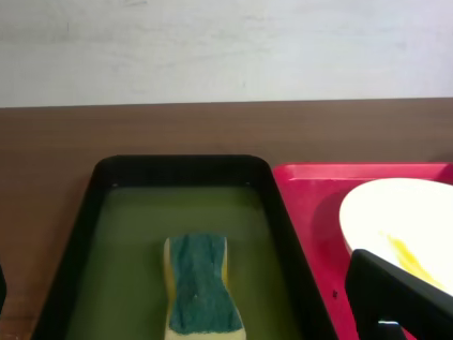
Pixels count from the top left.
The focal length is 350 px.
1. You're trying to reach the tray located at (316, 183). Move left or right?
right
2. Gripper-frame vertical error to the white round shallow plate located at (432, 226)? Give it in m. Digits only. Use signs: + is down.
0.15
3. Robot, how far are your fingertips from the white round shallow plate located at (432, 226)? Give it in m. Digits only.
0.35
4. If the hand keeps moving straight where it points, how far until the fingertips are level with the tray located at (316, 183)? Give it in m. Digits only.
0.27
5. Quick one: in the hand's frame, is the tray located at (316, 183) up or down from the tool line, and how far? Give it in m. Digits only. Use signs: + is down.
0.14
